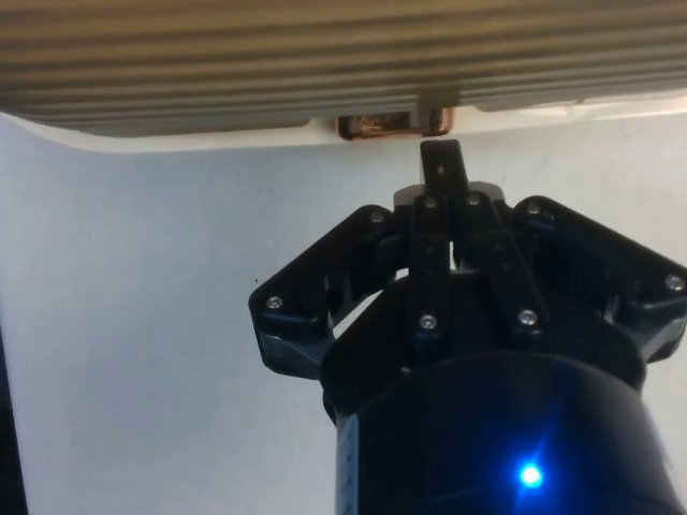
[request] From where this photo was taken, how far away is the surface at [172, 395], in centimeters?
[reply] about 48.4 centimeters
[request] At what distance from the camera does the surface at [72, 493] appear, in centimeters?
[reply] about 52.9 centimeters
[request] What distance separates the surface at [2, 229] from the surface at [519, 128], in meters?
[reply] about 0.337 meters
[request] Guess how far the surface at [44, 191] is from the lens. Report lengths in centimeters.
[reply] about 42.1 centimeters
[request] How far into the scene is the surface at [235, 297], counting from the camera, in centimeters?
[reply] about 44.7 centimeters
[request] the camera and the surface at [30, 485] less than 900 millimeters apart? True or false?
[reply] true
